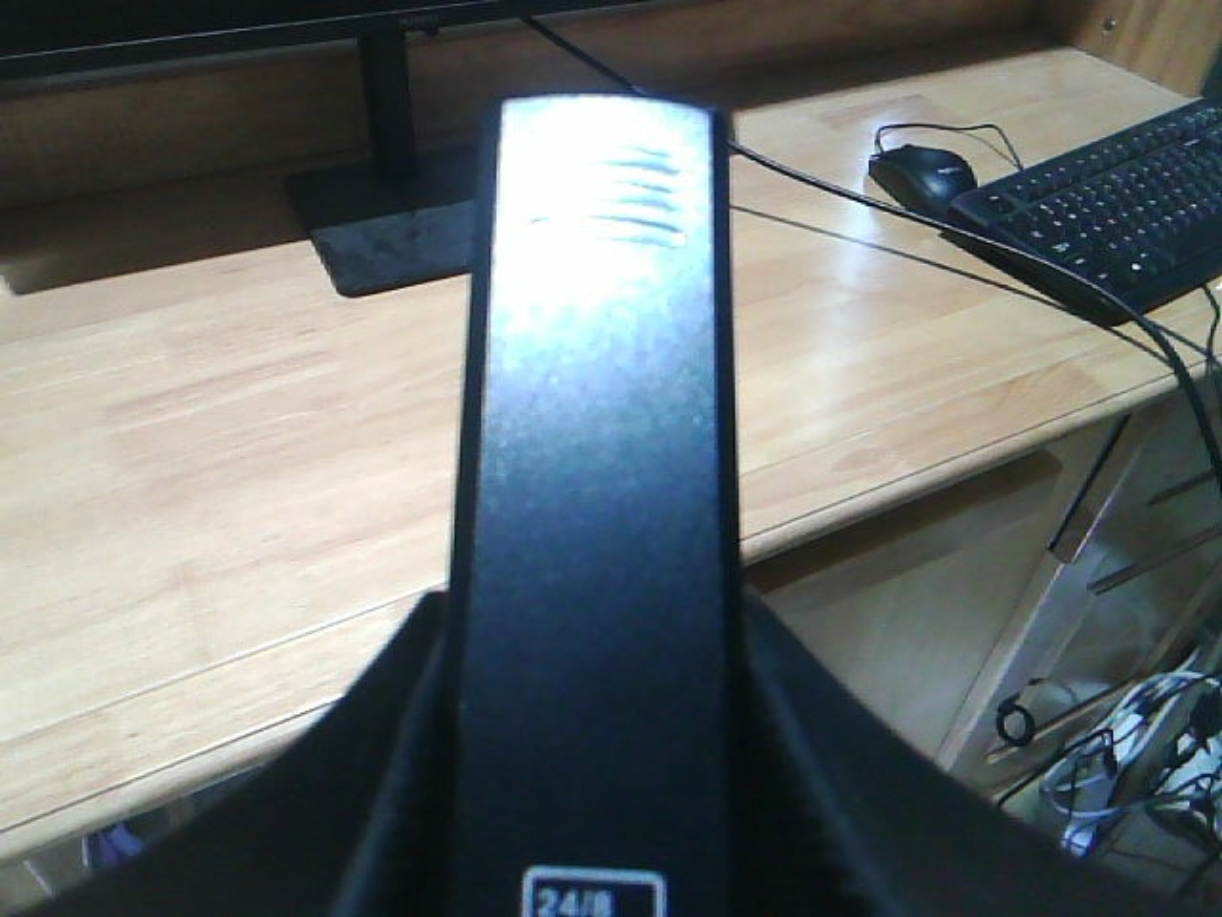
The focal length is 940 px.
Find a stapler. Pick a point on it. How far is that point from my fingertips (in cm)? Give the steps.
Where the fingertips would meet: pixel (586, 647), depth ~ 12.0 cm
Stapler: pixel (596, 383), depth ~ 10.6 cm
Ahead = object depth - fingertip depth = 10.6 - 12.0 = -1.4 cm
Right of the fingertips ~ 0.1 cm
Down from the fingertips ~ -3.4 cm
Total distance = sqrt(ahead**2 + right**2 + down**2) = sqrt((-1.4)**2 + 0.1**2 + (-3.4)**2) = 3.7 cm
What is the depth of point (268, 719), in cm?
40.2
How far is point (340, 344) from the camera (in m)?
0.606
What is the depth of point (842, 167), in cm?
82.8
